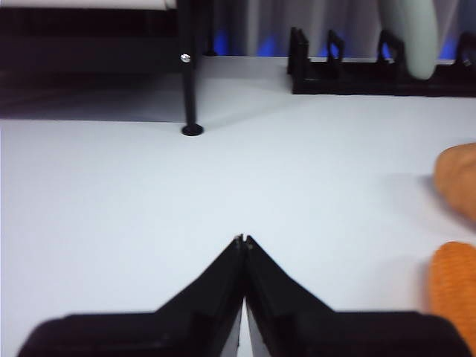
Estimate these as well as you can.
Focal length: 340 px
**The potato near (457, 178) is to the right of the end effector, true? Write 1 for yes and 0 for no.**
1

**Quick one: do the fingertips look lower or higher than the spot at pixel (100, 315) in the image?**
higher

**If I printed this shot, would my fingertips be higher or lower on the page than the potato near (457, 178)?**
lower

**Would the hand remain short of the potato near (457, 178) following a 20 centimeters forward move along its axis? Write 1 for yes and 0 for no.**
0

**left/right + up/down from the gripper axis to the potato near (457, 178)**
18.0 centimeters right; 2.8 centimeters down

